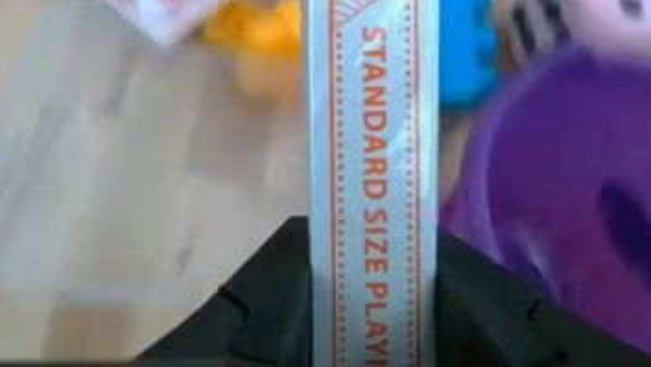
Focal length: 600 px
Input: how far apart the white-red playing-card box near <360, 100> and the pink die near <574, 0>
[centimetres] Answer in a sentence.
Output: The direct distance between the white-red playing-card box near <360, 100> and the pink die near <574, 0> works out to 34.5 cm.
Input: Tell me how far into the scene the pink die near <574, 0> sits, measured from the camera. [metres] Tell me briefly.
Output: The depth of the pink die near <574, 0> is 0.376 m.
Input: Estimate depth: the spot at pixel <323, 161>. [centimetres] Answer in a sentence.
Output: The range from the camera to the spot at pixel <323, 161> is 8.5 cm.
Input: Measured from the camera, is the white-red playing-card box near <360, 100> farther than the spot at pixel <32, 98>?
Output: no
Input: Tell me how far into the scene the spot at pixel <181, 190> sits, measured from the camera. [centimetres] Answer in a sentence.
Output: Looking through the camera, the spot at pixel <181, 190> is about 33.9 cm away.
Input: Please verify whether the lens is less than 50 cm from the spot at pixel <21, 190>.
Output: yes
